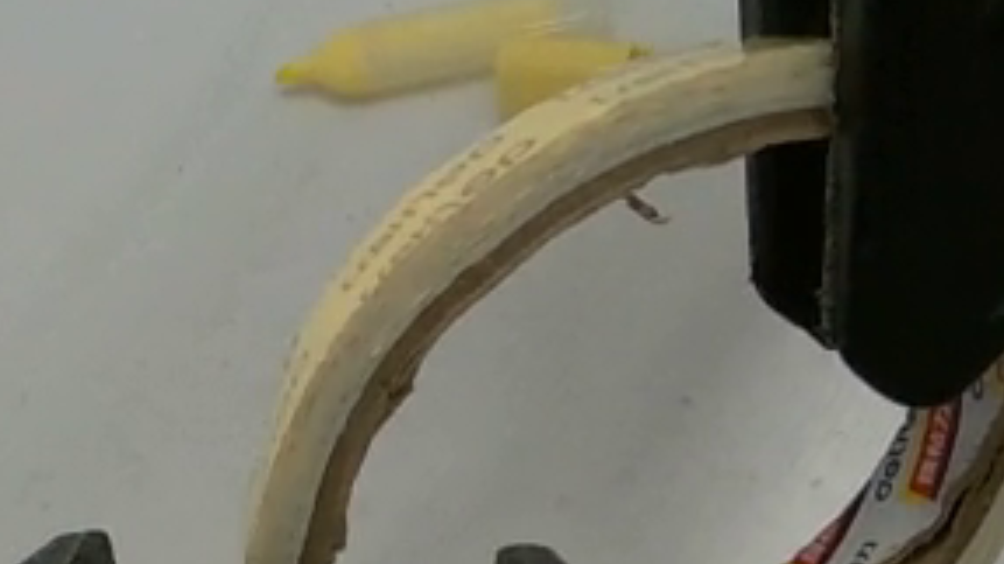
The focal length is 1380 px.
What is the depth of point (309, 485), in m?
0.134
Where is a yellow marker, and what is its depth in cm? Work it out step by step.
Location: (428, 47)
Endpoints: (277, 79), (596, 13)
Size in the image = √((596 − 277)² + (79 − 13)²) = 326 px
Actual size ≈ 9.9 cm
Depth = focal length × actual size ÷ size in the image = 1380 × 9.9 ÷ 326 = 41.9 cm
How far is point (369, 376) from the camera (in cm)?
12.9
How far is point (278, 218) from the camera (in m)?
0.417
